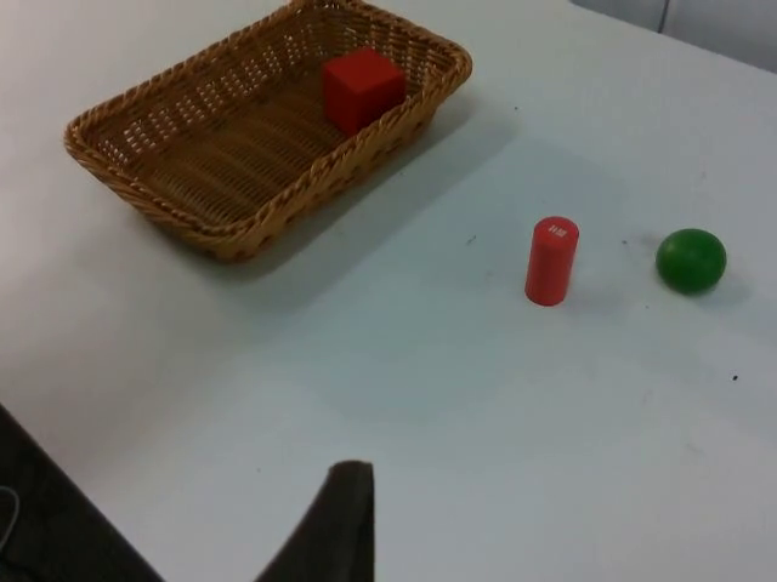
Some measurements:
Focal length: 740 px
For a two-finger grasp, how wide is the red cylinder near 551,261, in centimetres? Around 2.9 centimetres across.
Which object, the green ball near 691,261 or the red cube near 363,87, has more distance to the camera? The red cube lies farther out.
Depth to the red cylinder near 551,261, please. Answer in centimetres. Depth: 48.1 centimetres.
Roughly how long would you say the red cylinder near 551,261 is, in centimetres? 6.5 centimetres end to end.
